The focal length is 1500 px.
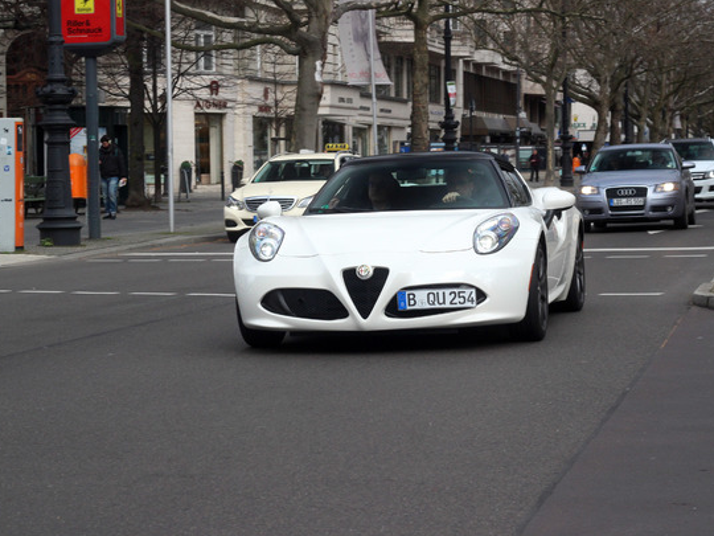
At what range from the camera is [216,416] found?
7573 millimetres

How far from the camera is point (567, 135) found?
204ft

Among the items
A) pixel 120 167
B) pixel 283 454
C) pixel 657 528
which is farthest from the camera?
pixel 120 167

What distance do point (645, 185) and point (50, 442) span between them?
19.5 meters

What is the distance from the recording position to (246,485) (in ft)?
19.4

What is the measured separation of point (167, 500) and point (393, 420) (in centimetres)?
191

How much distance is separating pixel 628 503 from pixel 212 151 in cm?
5689

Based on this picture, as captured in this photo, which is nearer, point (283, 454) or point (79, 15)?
point (283, 454)

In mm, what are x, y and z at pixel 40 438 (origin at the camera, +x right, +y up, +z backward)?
(-1485, -800, -7025)

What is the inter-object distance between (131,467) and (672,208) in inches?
787

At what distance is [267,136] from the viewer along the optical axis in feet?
213

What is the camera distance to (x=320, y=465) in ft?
20.6

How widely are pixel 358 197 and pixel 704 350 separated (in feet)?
8.87

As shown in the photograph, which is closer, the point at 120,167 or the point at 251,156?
the point at 120,167

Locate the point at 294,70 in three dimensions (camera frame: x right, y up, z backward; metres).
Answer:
(-2.75, 8.62, -65.58)

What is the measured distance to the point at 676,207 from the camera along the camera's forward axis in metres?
25.2

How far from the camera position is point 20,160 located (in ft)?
73.6

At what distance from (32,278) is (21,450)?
11.6 m

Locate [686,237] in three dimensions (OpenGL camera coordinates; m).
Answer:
(5.12, 0.47, -23.31)

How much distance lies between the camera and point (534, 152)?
7622 cm

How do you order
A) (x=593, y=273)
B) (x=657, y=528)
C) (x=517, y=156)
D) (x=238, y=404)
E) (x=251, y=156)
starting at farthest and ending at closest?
(x=517, y=156) → (x=251, y=156) → (x=593, y=273) → (x=238, y=404) → (x=657, y=528)

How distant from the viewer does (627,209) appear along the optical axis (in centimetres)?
2531

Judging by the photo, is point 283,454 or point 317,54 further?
point 317,54
